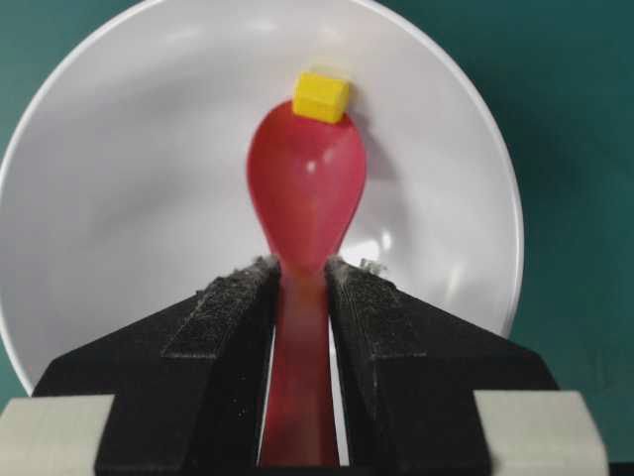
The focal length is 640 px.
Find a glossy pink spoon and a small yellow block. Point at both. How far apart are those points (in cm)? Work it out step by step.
Glossy pink spoon: at (307, 163), depth ~ 20.0 cm
Small yellow block: at (320, 98), depth ~ 19.7 cm
Offset in the image plane ~ 2.0 cm
Depth offset = 20.0 - 19.7 = 0.3 cm
Straight-line distance = sqrt(offset in the image plane**2 + depth offset**2) = sqrt(2.0**2 + 0.3**2) = 2.0 cm
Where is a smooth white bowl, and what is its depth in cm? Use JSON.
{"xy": [126, 210], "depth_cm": 22.7}
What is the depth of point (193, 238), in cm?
23.9
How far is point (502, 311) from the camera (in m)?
0.176
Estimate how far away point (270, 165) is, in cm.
19.9
